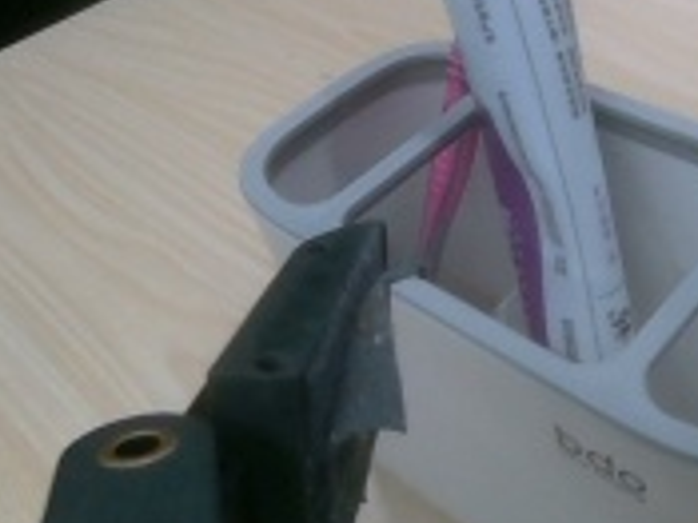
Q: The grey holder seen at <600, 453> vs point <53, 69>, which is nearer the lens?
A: grey holder seen at <600, 453>
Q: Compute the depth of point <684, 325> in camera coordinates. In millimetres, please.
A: 152
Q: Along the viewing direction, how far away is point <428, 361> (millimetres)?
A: 186
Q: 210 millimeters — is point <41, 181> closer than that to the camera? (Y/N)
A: N
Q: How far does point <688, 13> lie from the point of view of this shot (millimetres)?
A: 421
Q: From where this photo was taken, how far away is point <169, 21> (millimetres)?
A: 519
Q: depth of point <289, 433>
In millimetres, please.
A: 72
